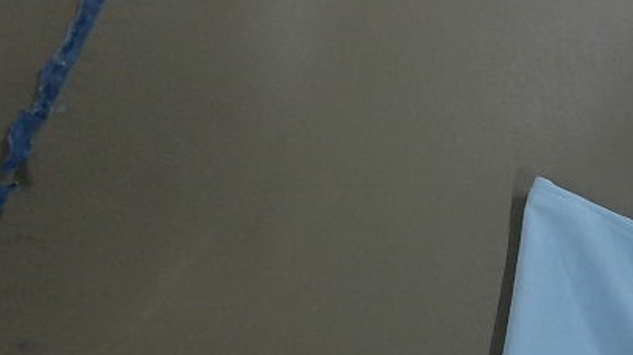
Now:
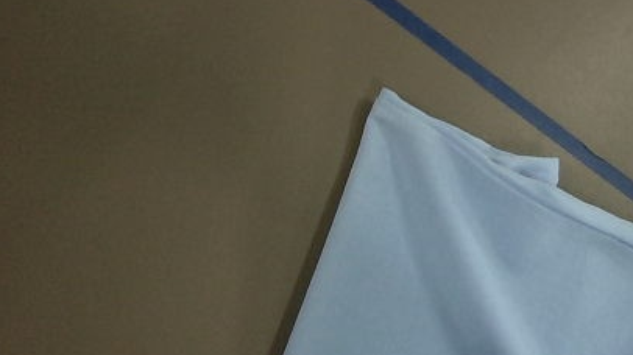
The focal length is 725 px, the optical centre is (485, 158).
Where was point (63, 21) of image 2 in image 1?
out of view
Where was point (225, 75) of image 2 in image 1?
out of view
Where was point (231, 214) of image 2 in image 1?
out of view
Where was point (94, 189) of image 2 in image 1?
out of view
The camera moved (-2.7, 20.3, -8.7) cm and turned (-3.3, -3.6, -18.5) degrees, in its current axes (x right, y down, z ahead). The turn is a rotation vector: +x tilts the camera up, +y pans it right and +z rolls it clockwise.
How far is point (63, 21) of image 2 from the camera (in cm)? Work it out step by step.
In image 1: out of view, so can't triangulate
Depth ≈ 30.4 cm
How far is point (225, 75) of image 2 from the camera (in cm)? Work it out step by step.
In image 1: out of view, so can't triangulate
Depth ≈ 32.7 cm
